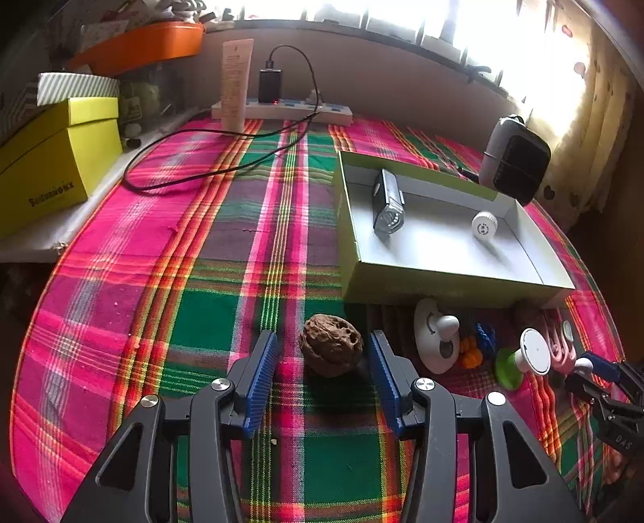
1. What depth would a depth sensor at the camera report for the walnut at 331,344 (m)? Return JSON.
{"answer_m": 0.104}
2. distance camera point 166,108
Use m. Return JSON.
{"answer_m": 0.335}
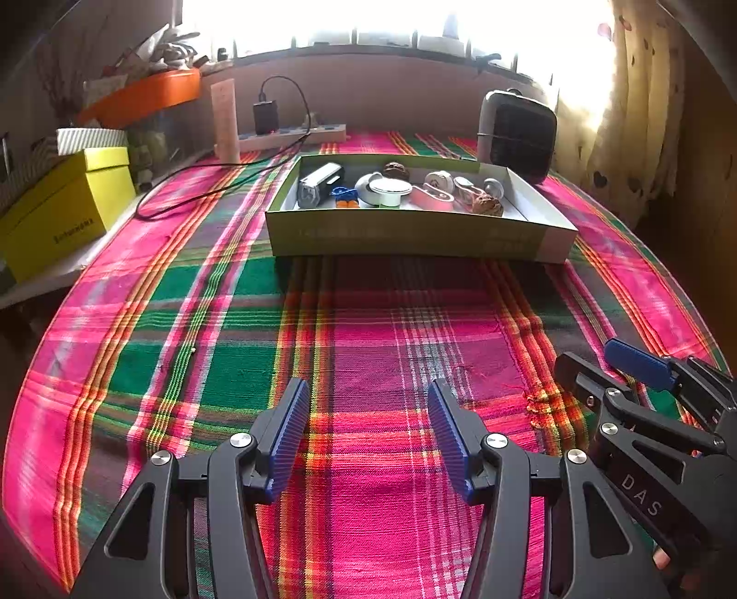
3. What depth would a depth sensor at the camera report for the power strip at 289,136 (m)? Return JSON.
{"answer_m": 0.424}
4. distance camera point 489,268
Use m. Return JSON.
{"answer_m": 0.193}
